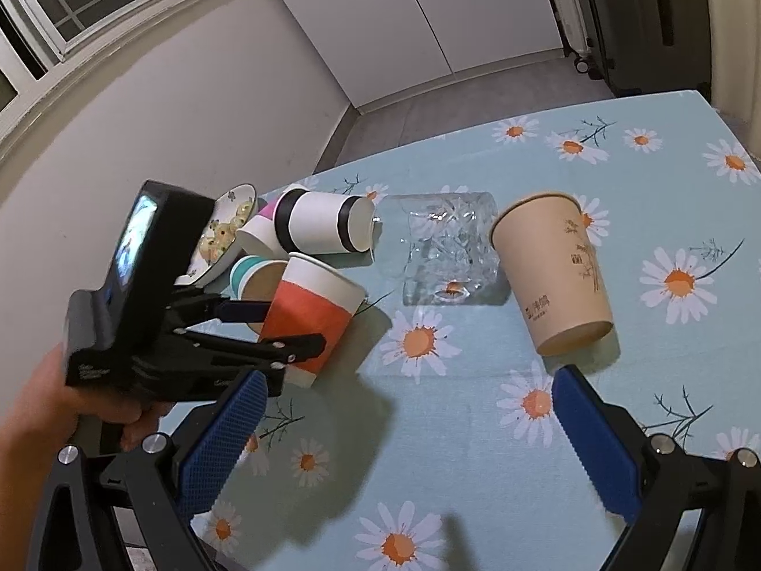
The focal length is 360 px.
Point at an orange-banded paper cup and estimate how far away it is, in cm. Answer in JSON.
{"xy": [313, 299], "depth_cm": 25.7}
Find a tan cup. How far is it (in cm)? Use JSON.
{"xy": [547, 255], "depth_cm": 19.5}
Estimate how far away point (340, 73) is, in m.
1.415
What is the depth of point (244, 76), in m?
0.988
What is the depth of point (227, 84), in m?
0.924
